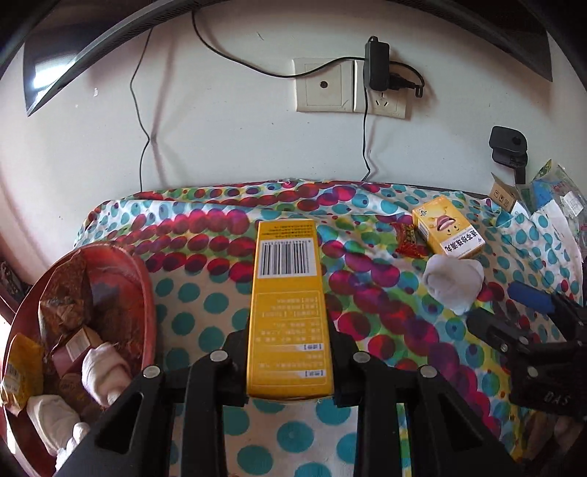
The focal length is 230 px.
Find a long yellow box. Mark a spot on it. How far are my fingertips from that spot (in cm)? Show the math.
Where the fingertips would meet: at (289, 311), depth ≈ 13.1 cm
Long yellow box: at (290, 360), depth ≈ 6.8 cm
Forward = object depth - fingertip depth = 6.8 - 13.1 = -6.3 cm
Right of the fingertips ≈ 0.0 cm
Down from the fingertips ≈ 0.0 cm
Straight-line distance = √(forward² + right² + down²) = √((-6.3)² + 0.0² + 0.0²) = 6.3 cm
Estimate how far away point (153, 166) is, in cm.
34.3
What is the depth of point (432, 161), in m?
0.317
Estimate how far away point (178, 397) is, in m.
0.061
